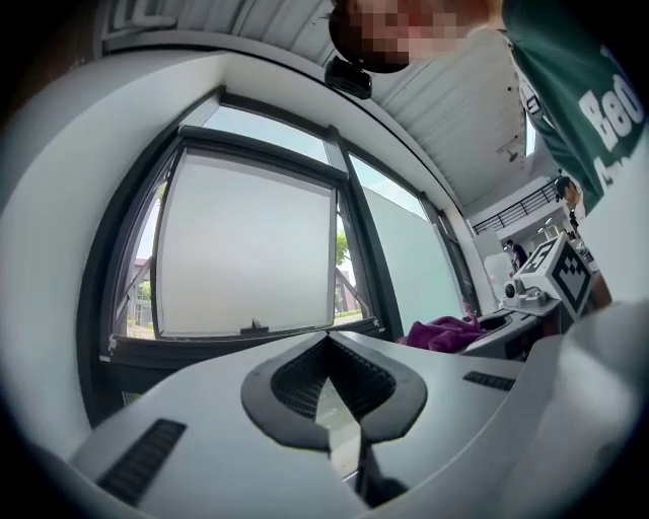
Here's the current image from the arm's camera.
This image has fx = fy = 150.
Query: camera to the point at [282, 231] distance pls
I need it in m.
Result: ~0.669 m
Query: Need depth of the point at [405, 289] from the camera. I need it in m.
Result: ~0.876 m
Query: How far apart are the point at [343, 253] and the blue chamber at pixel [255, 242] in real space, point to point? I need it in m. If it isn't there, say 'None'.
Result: None
